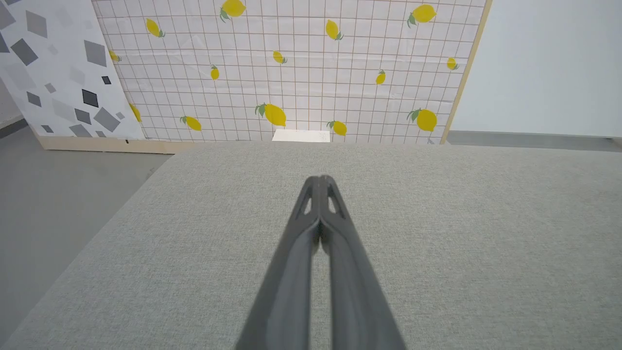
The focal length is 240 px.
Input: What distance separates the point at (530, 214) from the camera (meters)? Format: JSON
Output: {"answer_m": 0.278}
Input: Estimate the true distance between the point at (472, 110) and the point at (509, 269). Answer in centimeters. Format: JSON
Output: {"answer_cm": 101.4}
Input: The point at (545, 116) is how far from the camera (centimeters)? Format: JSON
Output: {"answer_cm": 102.0}
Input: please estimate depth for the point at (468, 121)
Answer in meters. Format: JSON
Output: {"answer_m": 1.051}
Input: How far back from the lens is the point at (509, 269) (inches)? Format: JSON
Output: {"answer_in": 8.6}
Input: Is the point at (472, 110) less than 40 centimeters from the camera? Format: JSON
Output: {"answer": false}
